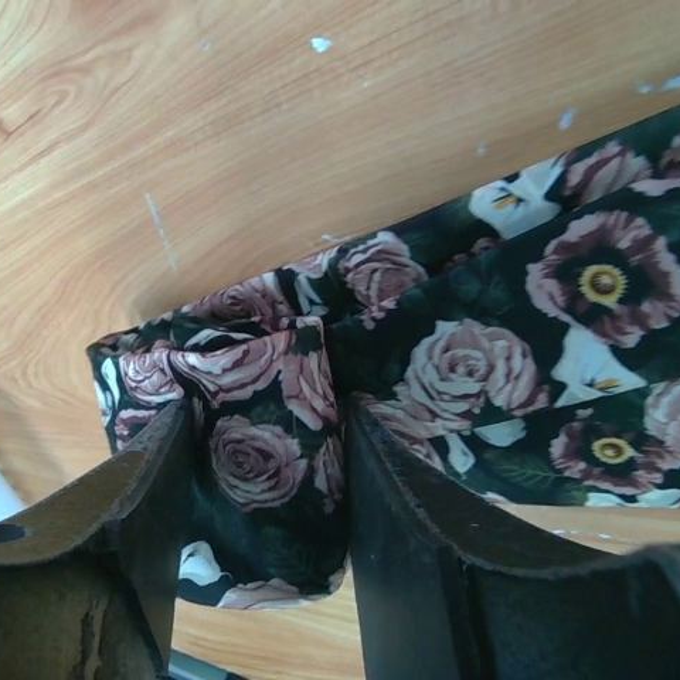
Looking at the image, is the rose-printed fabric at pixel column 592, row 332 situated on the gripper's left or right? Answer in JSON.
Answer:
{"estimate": "right"}
